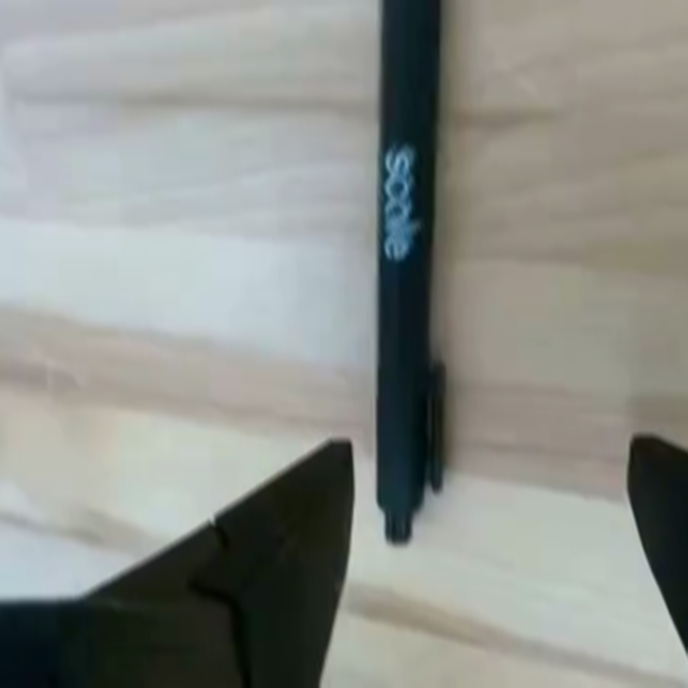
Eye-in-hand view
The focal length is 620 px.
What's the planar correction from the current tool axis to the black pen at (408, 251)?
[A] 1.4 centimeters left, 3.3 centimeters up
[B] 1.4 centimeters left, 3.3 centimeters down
A
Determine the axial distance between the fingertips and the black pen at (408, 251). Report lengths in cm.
1.8 centimeters
